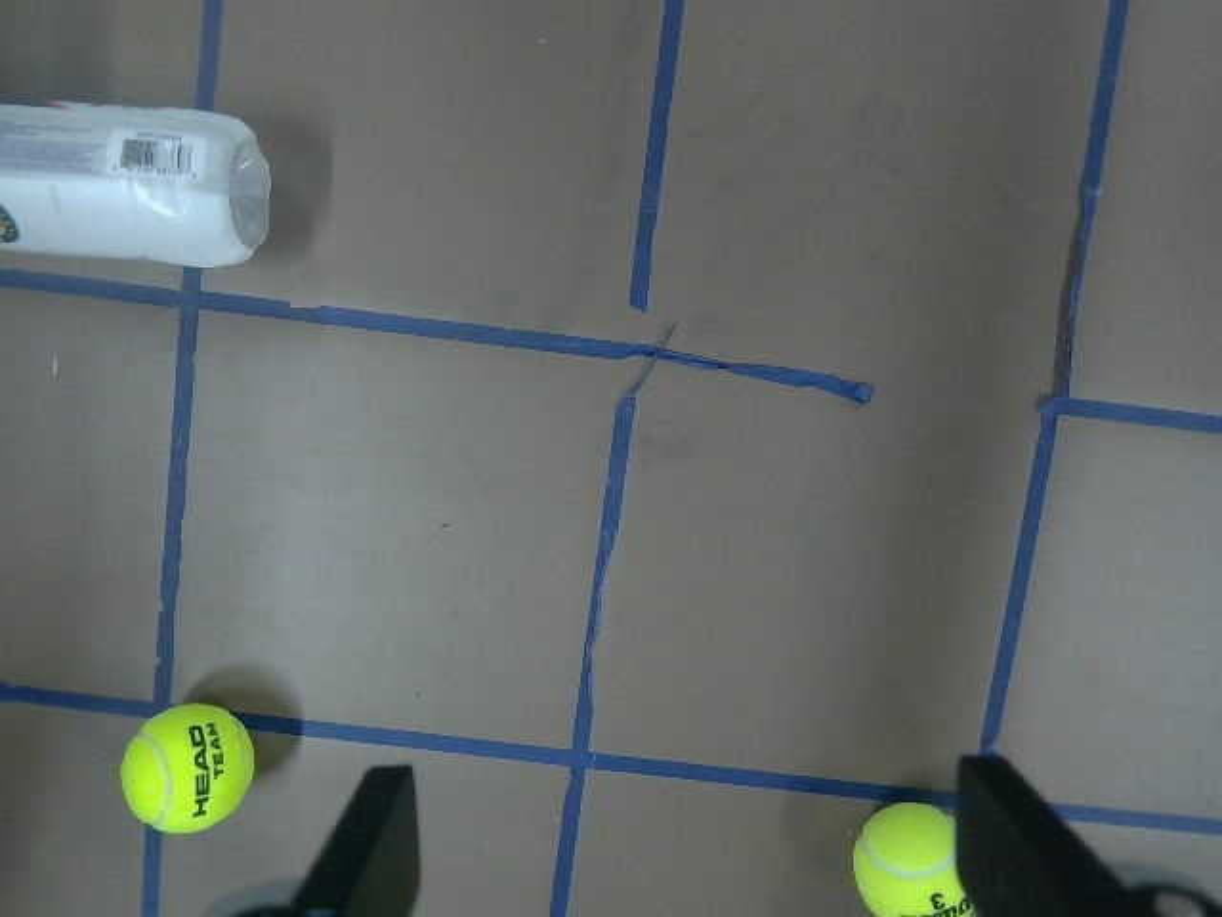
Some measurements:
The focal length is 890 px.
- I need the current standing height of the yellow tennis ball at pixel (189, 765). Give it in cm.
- ~6 centimeters
